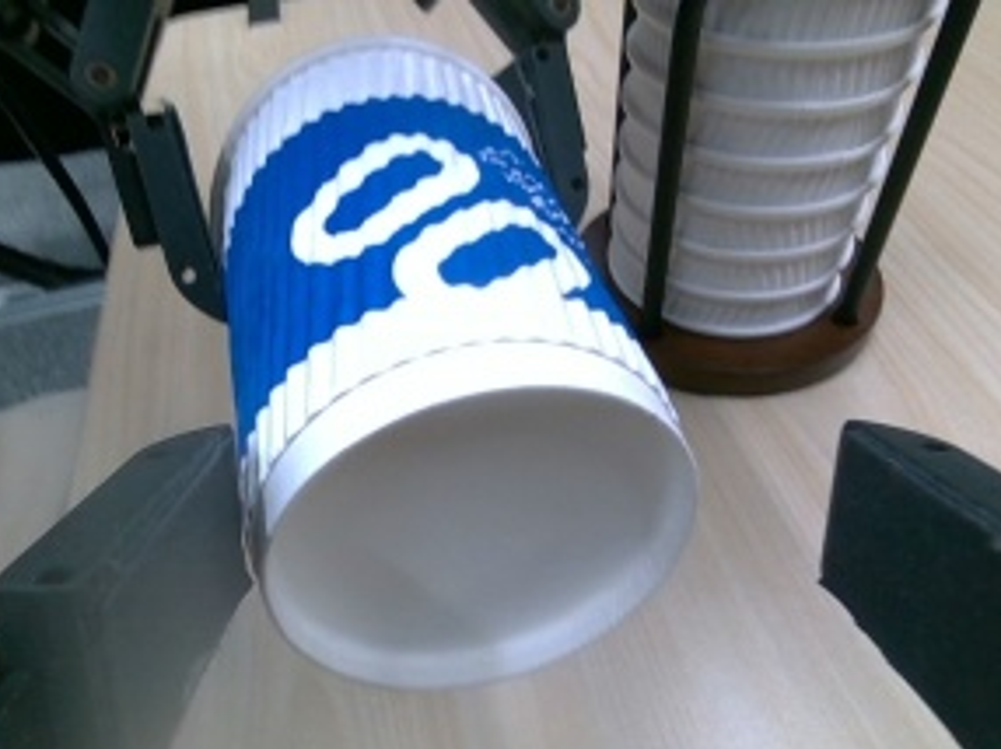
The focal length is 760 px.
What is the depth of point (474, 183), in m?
0.114
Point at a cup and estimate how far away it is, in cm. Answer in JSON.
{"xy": [467, 470], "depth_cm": 9.6}
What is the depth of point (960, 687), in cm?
7.6
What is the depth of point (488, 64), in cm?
41.7
